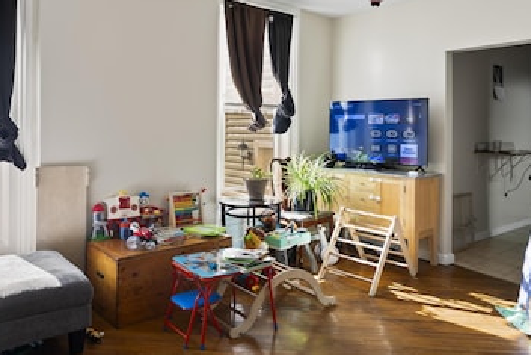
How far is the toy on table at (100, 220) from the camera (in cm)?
311.9
